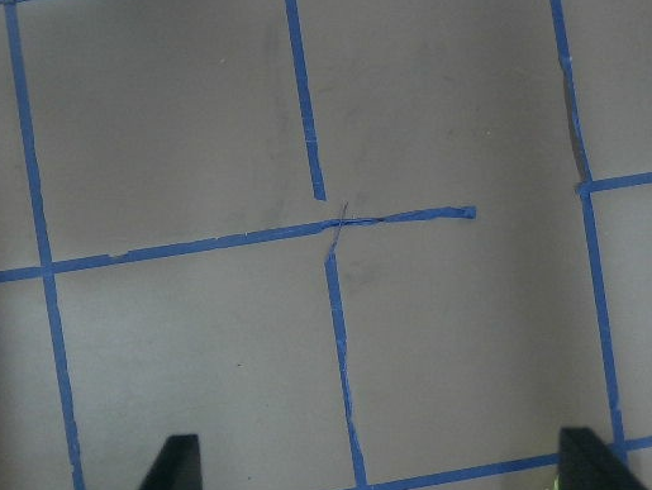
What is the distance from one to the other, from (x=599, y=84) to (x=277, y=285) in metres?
0.34

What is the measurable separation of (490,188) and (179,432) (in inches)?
13.85

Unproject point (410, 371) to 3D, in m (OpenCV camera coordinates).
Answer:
(0.076, 0.113, 0.529)

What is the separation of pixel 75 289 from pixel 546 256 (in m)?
0.42

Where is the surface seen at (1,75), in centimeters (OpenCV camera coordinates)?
(-28.2, -14.7, 50.8)

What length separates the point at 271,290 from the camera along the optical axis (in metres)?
0.52

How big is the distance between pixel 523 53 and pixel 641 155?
142 millimetres

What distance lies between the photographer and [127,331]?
0.52m

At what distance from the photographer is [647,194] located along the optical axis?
53.3cm

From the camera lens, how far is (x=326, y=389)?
1.726ft

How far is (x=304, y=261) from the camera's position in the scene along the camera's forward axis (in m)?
0.52

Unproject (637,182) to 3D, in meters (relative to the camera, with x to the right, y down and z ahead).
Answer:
(0.284, -0.057, 0.532)

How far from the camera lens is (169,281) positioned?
519mm

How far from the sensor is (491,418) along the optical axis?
53.2 cm

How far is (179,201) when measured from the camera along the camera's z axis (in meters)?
0.52

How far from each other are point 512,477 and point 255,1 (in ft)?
1.59

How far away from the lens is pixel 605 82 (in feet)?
1.73

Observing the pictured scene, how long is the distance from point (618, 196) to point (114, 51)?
18.45 inches
